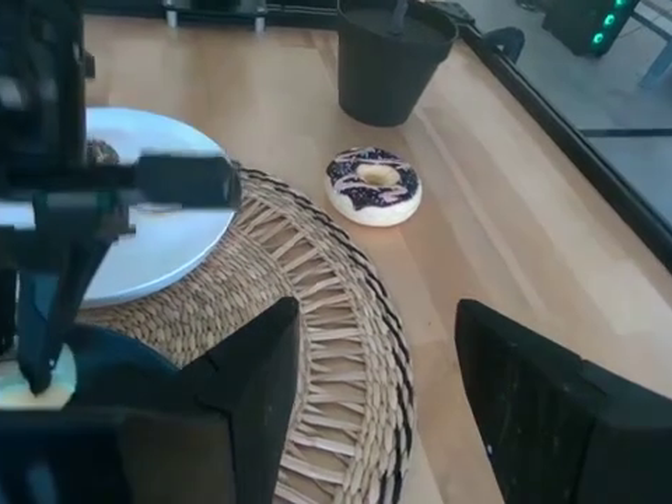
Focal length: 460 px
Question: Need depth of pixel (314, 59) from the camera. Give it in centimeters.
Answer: Along the camera's viewing axis, pixel (314, 59) is 56.5 centimeters out.

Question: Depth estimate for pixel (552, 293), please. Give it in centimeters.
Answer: From the lens, pixel (552, 293) is about 36.6 centimeters away.

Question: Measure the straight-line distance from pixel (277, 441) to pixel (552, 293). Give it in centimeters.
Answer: The Euclidean distance from pixel (277, 441) to pixel (552, 293) measures 33.6 centimeters.

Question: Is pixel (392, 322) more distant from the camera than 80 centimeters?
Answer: no

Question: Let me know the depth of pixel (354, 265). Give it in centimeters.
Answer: Pixel (354, 265) appears at a camera distance of 34.3 centimeters.

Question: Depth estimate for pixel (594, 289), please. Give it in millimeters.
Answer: Pixel (594, 289) lies at roughly 377 millimeters from the camera.

